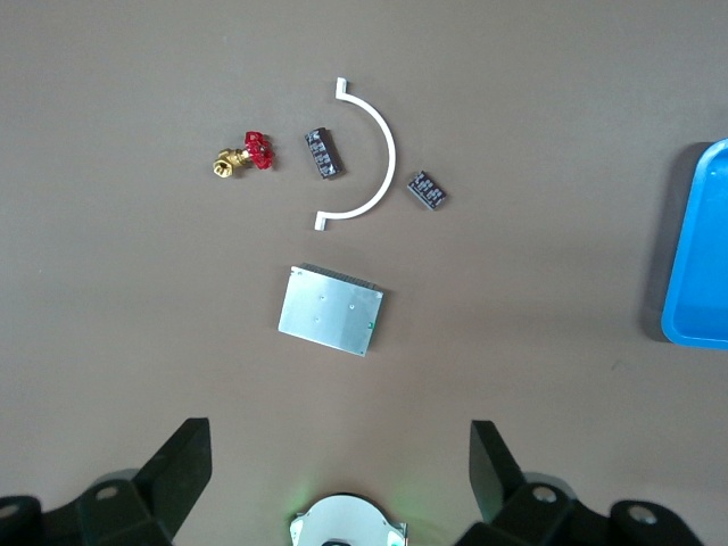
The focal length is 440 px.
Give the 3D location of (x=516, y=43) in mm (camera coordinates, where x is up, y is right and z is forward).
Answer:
(292, 186, 545)

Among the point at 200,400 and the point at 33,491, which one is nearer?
the point at 200,400

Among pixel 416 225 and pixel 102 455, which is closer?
pixel 416 225

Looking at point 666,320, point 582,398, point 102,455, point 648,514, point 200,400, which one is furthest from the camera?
point 102,455

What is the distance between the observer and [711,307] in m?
0.589

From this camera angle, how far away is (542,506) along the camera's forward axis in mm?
100

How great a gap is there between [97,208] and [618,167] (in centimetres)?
73.5

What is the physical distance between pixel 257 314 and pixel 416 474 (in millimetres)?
356

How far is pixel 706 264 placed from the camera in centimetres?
57.7

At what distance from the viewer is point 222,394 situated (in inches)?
27.63

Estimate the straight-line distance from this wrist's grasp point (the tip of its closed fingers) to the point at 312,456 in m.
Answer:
0.596

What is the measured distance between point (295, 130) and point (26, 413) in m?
0.670

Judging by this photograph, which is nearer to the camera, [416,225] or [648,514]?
[648,514]

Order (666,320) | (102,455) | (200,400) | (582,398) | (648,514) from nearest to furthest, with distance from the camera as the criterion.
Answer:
(648,514) < (666,320) < (582,398) < (200,400) < (102,455)

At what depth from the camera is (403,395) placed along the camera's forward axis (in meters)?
0.669

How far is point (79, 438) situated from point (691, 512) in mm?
991

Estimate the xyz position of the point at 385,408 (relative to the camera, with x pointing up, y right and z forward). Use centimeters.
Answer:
(-20.1, 2.7, 67.7)

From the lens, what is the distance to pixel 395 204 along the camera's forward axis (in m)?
0.607

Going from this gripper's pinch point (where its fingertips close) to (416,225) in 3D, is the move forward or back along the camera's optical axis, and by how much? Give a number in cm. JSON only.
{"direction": "forward", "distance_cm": 44.5}

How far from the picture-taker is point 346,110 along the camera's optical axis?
58.5cm

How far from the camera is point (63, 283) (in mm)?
688

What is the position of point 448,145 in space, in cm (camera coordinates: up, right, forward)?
(17.5, 10.7, 58.1)

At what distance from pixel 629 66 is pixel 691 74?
72mm

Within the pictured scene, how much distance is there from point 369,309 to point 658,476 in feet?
1.649

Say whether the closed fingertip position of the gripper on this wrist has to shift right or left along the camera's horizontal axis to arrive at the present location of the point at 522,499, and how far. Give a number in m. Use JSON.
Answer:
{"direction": "right", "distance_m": 0.047}

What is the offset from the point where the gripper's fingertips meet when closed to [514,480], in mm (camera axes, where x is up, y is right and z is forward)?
(9, 49, -50)

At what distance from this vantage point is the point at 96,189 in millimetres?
648
